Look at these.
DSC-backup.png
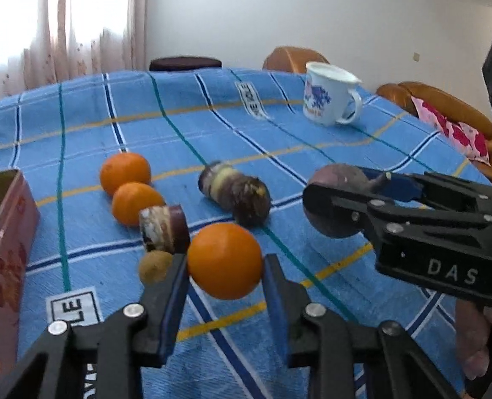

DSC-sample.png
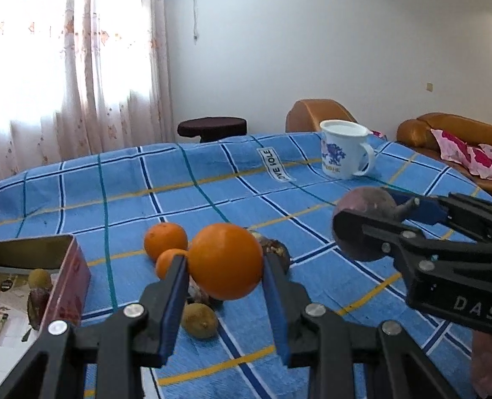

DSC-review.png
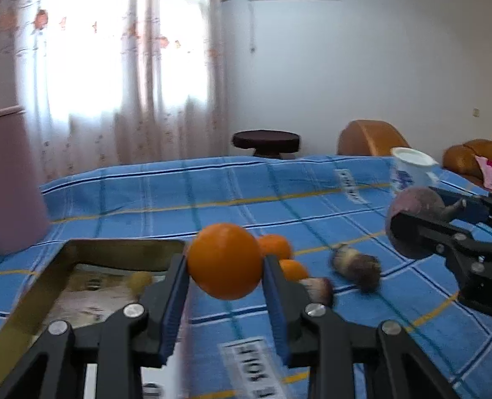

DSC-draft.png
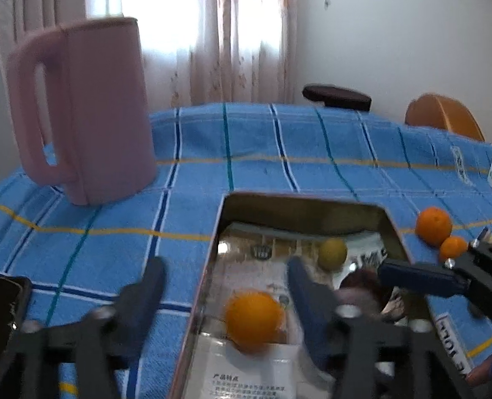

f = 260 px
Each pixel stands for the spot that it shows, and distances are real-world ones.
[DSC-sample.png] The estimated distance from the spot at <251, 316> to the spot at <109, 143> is 167.1 cm.
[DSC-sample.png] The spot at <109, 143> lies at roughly 151.6 cm from the camera.
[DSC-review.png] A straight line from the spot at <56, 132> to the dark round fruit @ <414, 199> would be 118.9 cm long.
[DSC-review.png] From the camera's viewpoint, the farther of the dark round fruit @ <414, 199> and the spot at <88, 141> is the spot at <88, 141>.
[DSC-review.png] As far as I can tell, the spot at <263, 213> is 41.4 cm from the camera.
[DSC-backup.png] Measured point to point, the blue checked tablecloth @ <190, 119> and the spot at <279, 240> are 24.5 cm apart.
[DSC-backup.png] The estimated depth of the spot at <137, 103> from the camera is 34.7 cm.
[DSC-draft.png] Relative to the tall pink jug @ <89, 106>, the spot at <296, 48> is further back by 188.7 cm.
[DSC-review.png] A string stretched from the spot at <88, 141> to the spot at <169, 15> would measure 113.0 cm.
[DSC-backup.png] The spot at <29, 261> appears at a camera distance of 13.8 cm.
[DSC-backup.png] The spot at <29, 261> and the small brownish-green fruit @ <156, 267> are 10.8 cm apart.
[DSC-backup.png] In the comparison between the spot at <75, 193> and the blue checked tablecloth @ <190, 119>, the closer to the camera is the spot at <75, 193>.
